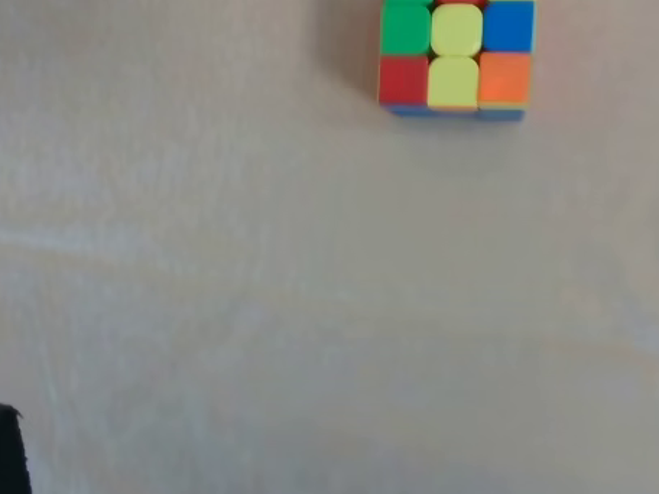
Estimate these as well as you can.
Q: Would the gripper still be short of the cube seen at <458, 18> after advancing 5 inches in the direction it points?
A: Yes.
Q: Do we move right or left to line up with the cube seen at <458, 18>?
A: Right.
